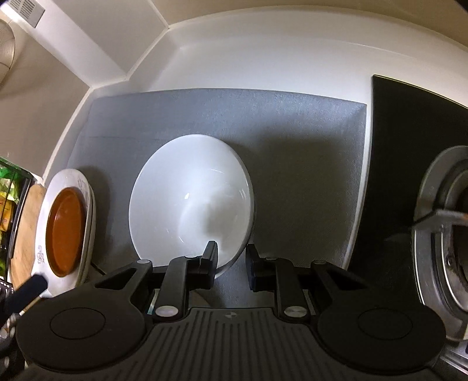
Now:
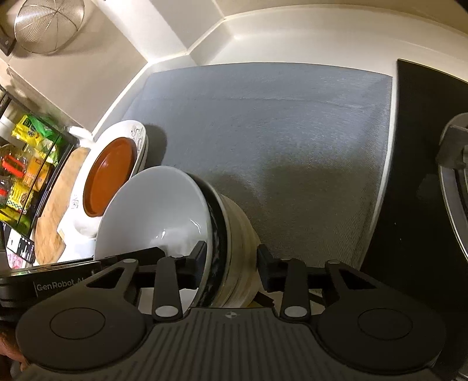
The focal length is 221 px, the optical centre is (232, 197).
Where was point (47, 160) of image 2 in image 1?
[9, 198]
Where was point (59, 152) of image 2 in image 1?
[18, 188]
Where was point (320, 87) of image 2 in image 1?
[278, 126]
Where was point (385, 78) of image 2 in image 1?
[359, 107]
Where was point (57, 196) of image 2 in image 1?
[24, 239]
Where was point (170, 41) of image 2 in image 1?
[107, 67]
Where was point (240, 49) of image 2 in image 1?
[187, 65]
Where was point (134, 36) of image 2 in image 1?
[71, 63]
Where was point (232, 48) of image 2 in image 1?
[178, 62]
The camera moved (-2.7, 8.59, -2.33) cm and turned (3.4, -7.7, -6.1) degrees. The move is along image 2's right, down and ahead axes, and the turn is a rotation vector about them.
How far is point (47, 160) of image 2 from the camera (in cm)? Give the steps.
Same point in image 1: (9, 198)
Lens distortion: too large to triangulate
Estimated depth ≈ 54.4 cm
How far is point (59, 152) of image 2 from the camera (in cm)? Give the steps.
Same point in image 1: (18, 188)
Lens distortion: too large to triangulate
Estimated depth ≈ 57.2 cm
